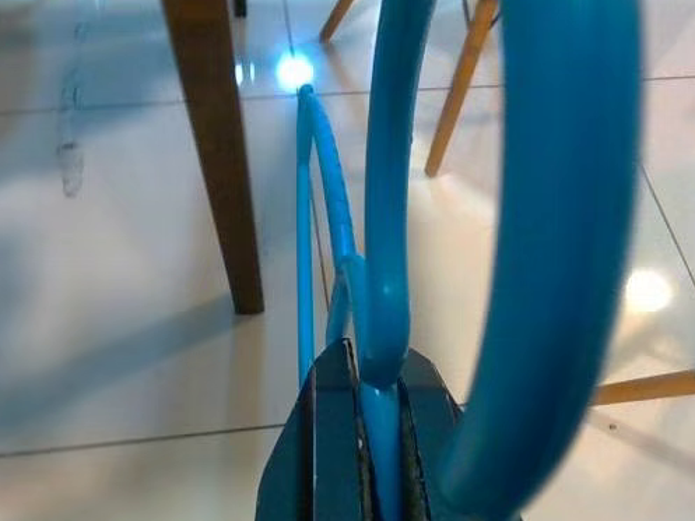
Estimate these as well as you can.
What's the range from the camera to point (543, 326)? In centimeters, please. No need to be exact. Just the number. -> 5
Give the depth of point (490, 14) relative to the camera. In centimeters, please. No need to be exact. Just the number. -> 76
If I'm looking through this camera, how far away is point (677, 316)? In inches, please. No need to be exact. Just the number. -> 33
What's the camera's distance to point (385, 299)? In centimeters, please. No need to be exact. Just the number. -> 8
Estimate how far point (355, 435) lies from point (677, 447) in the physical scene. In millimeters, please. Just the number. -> 836
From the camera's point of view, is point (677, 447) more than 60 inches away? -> No
